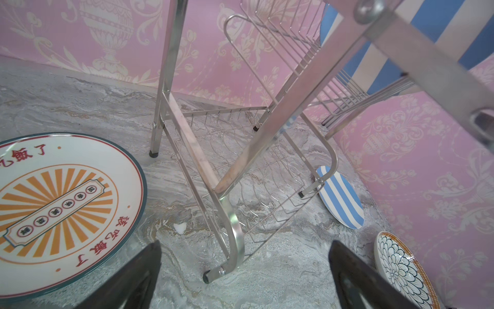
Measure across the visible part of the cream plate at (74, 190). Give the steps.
Real span: about 19.6 cm
Edges: (73, 133), (73, 281)
Span in pixels = 281 - 133 = 148 px
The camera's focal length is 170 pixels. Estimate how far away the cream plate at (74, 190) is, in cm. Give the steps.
Depth = focal length * real span / span in pixels = 170 * 19.6 / 148 = 22.5 cm
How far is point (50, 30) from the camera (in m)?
0.319
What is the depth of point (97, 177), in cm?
26.9
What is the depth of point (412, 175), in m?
0.640
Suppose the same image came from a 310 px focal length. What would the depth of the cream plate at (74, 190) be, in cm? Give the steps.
Depth = focal length * real span / span in pixels = 310 * 19.6 / 148 = 41.1 cm
